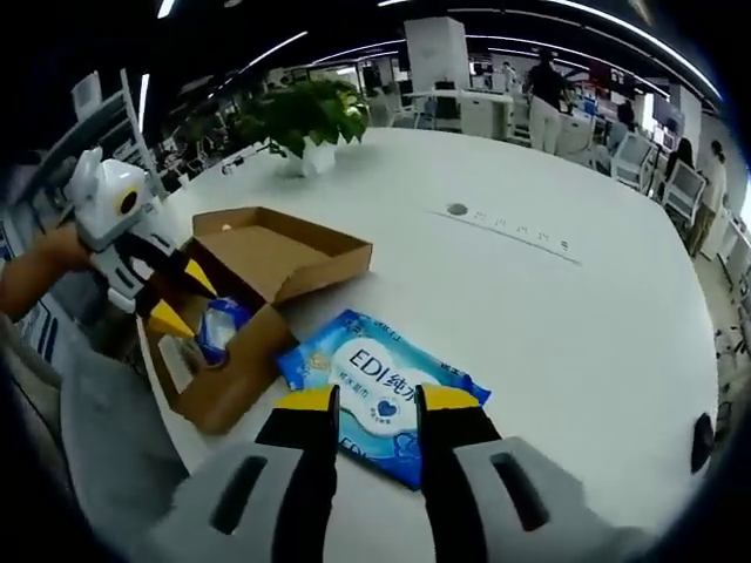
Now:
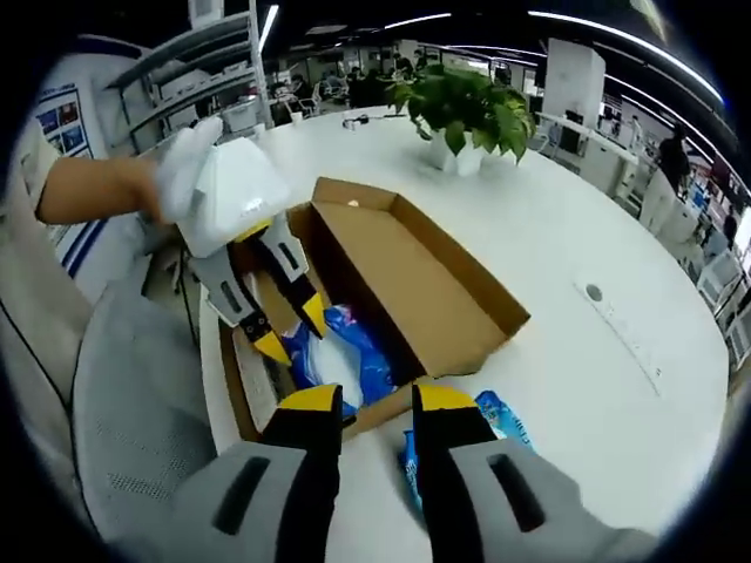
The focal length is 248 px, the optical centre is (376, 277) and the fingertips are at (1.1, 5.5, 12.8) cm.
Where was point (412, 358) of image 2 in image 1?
[260, 299]
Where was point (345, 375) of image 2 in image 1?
[230, 336]
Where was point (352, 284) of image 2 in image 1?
[228, 278]
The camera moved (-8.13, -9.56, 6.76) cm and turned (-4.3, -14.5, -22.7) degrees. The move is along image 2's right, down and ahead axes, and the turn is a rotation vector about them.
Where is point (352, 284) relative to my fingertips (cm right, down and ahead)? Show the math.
Match in image 1: (228, 278)
Lens distortion: too large to triangulate
Estimated depth: about 27.0 cm
Right of the camera = (x - centre x) * depth / focal length = (352 - 376) * 27.0 / 248 = -2.6 cm
Down from the camera = (y - centre y) * depth / focal length = (284 - 277) * 27.0 / 248 = 0.8 cm
Offset = (right, down, depth) - fingertips = (-2.6, 0.8, 27.0) - (1.1, 5.5, 12.8) = (-3.7, -4.7, 14.2) cm
Between the fingers? no
